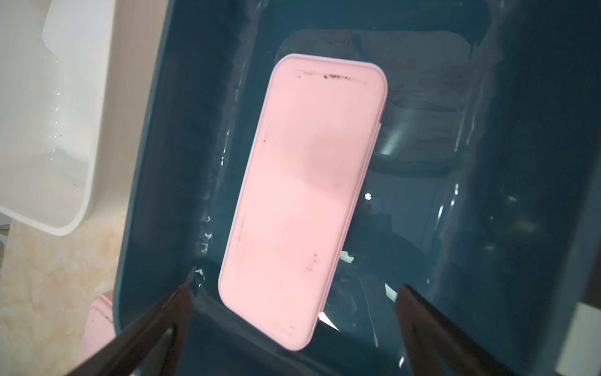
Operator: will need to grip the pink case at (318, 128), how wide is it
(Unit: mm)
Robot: Approximately 85 millimetres
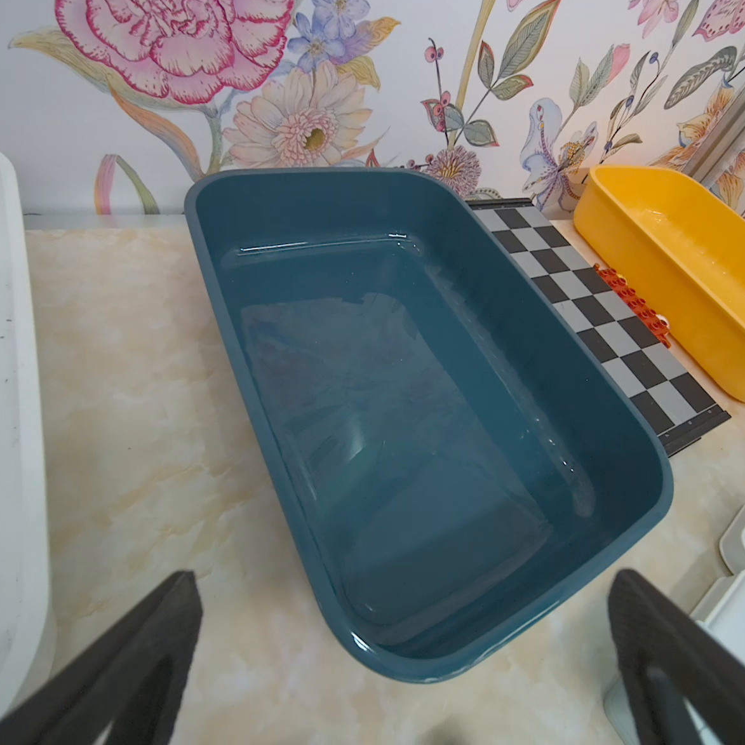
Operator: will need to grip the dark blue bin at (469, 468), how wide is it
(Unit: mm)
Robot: Approximately 349 millimetres
